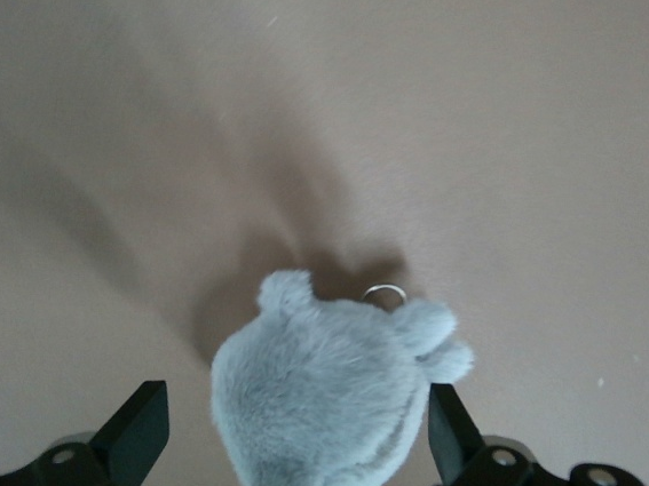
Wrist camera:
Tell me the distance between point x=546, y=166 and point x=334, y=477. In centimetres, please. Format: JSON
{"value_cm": 16.1}
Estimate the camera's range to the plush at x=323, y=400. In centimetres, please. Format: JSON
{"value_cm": 15.8}
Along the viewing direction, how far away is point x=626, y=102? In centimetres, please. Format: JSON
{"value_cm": 19.7}
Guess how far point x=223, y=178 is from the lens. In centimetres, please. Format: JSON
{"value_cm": 18.4}
